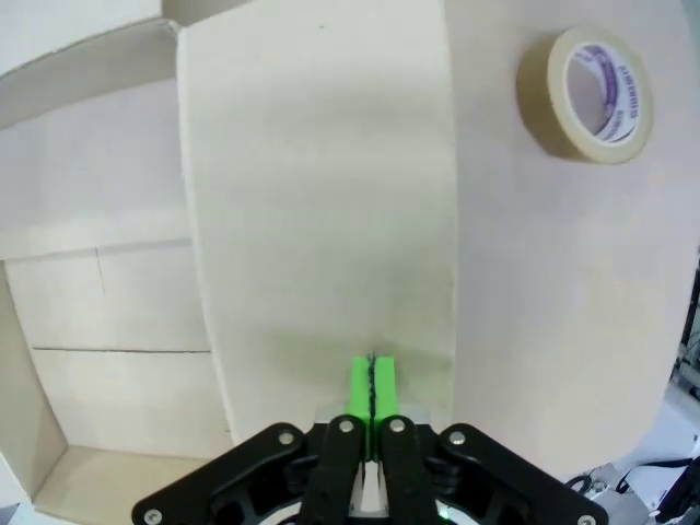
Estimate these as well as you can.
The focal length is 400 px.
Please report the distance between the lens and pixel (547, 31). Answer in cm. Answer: 24.2
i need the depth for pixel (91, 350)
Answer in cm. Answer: 32.2
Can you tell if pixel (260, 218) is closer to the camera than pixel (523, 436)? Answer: Yes
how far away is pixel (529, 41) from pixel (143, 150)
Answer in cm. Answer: 31.1
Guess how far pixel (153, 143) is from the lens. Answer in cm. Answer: 27.3
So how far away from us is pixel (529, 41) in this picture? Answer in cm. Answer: 24.5
